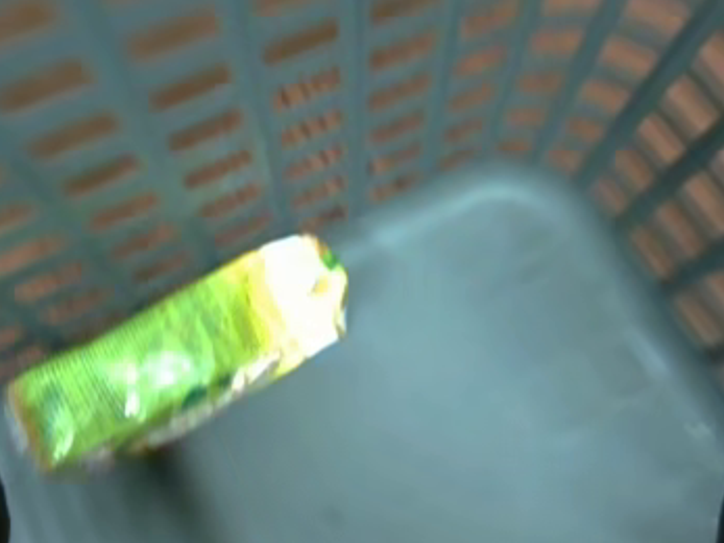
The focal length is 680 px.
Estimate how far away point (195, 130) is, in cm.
21.4
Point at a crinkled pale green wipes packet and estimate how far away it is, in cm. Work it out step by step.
Location: (124, 393)
Edge pixels: (28, 444), (346, 273)
Span in the image = sqrt((346 - 28)**2 + (444 - 273)**2) = 361 px
Real span ~ 13.7 cm
Distance = focal length * real span / span in the image = 680 * 13.7 / 361 = 25.8 cm
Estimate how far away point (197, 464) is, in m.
0.29
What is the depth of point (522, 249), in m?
0.33
